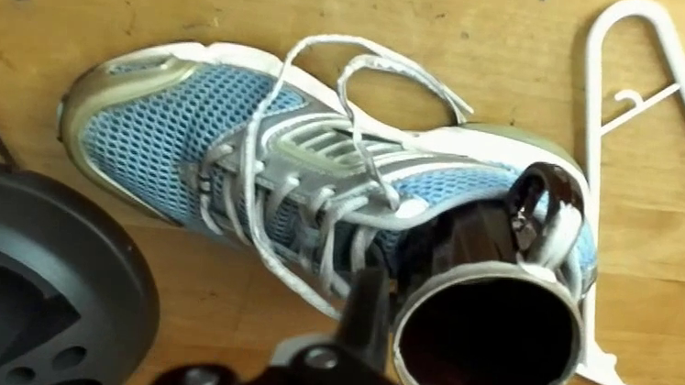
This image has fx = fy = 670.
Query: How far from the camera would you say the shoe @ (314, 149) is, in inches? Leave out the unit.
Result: 11.8
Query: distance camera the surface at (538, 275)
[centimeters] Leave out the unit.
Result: 23.6
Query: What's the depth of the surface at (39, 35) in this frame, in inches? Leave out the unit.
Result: 14.3
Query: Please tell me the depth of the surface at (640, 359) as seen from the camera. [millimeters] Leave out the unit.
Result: 422
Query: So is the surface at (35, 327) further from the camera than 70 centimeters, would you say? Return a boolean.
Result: False
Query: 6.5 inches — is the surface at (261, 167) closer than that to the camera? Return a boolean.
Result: False
